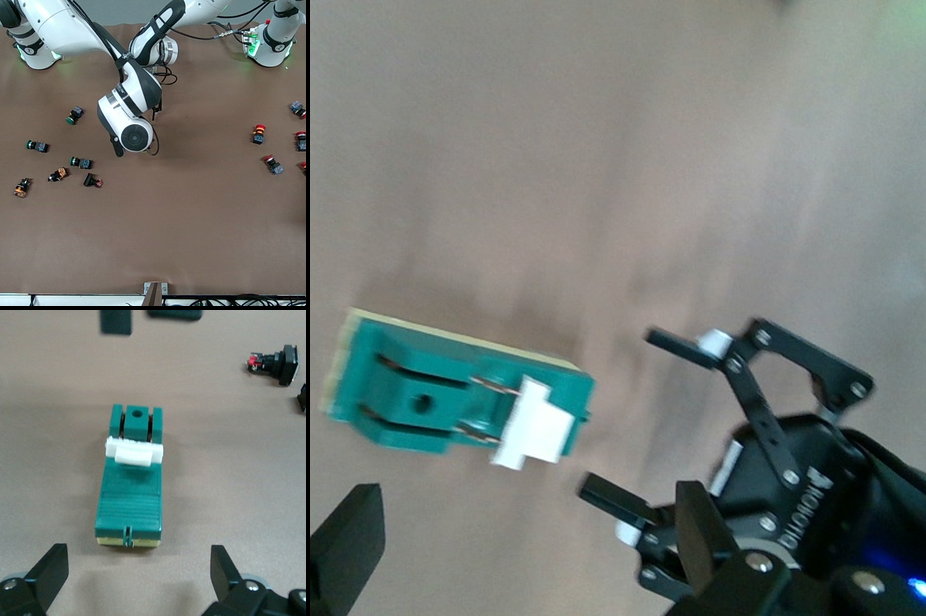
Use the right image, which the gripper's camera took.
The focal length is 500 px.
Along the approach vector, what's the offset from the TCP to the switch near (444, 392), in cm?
3.9 cm
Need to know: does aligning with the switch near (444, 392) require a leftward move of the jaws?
yep
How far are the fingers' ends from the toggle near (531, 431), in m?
0.077 m
